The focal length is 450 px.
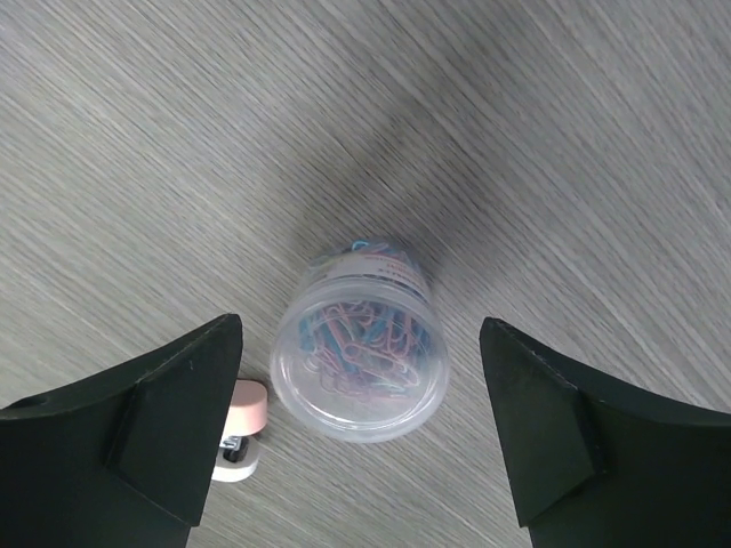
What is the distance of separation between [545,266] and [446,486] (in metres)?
0.132

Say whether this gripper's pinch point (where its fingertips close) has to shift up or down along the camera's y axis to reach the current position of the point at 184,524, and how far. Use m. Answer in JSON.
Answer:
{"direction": "down", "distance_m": 0.041}

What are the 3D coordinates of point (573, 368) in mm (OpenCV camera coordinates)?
(46, 21, 99)

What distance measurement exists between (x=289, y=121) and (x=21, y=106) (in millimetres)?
101

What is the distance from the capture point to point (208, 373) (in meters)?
0.119

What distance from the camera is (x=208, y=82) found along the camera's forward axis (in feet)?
0.532

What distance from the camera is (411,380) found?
15.4 centimetres

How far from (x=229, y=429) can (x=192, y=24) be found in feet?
0.528

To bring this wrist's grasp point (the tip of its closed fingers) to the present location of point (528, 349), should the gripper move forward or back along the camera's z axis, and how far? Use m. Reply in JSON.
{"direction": "back", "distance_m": 0.039}

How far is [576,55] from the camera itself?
157mm

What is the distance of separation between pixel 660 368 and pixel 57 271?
0.276 metres

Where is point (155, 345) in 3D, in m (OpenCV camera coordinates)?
(-0.098, 0.033, 0.207)

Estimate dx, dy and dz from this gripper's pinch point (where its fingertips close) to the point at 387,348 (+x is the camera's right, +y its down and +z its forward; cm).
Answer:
(1.0, 0.8, 0.3)

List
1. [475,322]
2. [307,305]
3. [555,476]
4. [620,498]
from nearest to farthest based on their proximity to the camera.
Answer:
1. [620,498]
2. [555,476]
3. [307,305]
4. [475,322]

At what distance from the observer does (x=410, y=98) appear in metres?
0.163

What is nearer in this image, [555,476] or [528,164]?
[555,476]

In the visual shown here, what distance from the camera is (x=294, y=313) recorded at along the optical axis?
0.480 ft

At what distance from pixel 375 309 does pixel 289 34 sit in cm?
10.1

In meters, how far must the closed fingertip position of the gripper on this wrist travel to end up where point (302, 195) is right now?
0.061

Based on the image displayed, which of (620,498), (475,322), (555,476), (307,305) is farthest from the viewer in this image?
(475,322)

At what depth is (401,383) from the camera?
0.156 metres

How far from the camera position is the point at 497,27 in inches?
6.06

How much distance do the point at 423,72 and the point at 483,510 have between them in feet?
0.739

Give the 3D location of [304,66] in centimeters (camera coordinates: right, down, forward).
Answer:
(-2.3, -7.4, 16.0)

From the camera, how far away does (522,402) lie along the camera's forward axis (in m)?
0.110

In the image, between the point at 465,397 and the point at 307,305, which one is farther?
the point at 465,397
